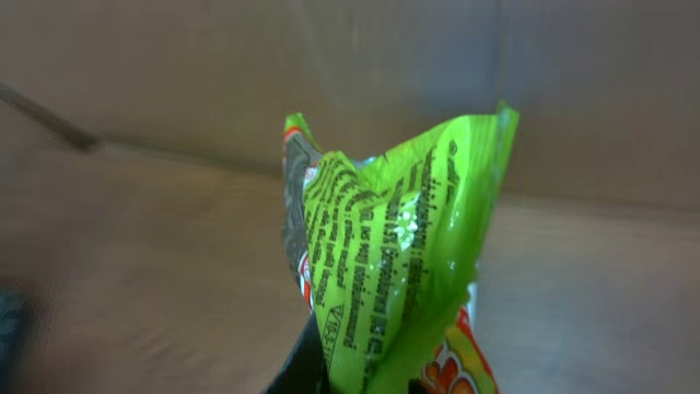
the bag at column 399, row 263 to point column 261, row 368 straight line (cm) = 38.7
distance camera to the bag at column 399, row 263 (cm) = 6.7
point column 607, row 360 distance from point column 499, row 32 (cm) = 28.7
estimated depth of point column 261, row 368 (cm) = 39.3
